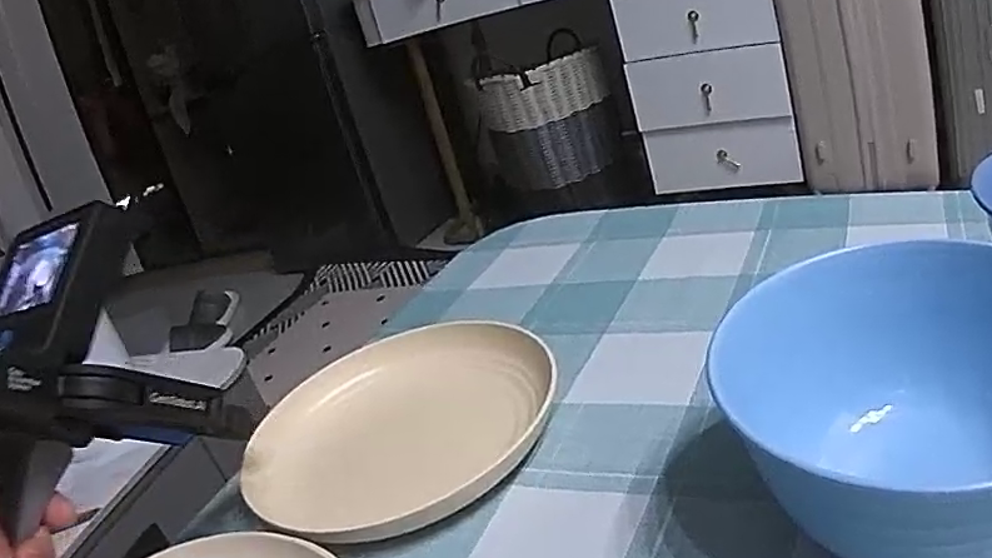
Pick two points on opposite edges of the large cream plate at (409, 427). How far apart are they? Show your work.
Physical size ~ 19.8 cm
Edges: (251, 509), (552, 358)
Size in pixels = sqrt((552 - 251)**2 + (509 - 358)**2) = 337 px
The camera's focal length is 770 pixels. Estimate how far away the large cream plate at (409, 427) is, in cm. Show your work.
Distance from the camera = focal length * physical size / size in pixels = 770 * 19.8 / 337 = 45.2 cm
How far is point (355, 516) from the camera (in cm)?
40.2
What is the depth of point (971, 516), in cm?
21.0
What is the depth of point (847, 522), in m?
0.235
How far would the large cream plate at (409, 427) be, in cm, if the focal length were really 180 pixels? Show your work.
Distance from the camera = focal length * physical size / size in pixels = 180 * 19.8 / 337 = 10.6 cm
